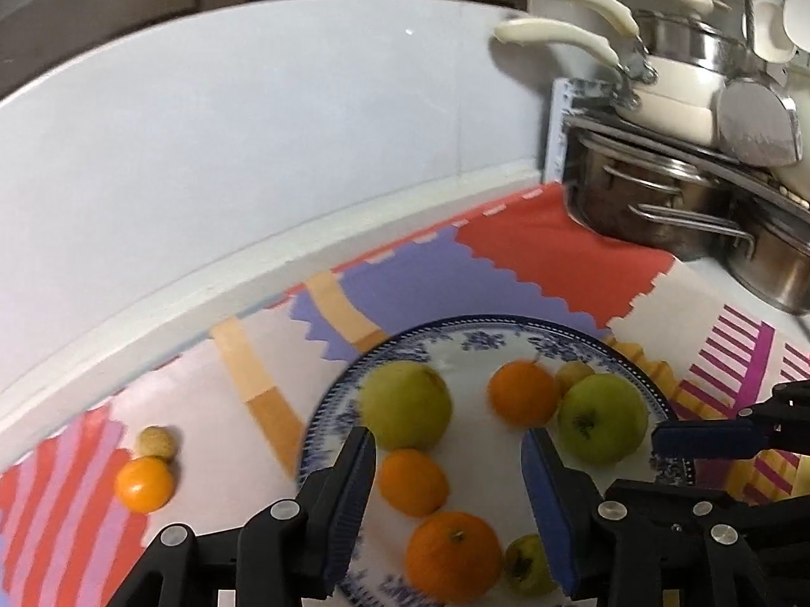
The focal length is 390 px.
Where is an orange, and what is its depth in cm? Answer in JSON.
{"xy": [521, 393], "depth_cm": 20.5}
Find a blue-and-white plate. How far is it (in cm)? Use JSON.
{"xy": [504, 343], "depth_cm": 26.4}
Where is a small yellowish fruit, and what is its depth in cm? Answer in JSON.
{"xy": [156, 441], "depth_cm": 18.4}
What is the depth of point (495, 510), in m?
0.182
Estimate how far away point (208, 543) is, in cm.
6.6
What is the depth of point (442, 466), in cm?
20.2
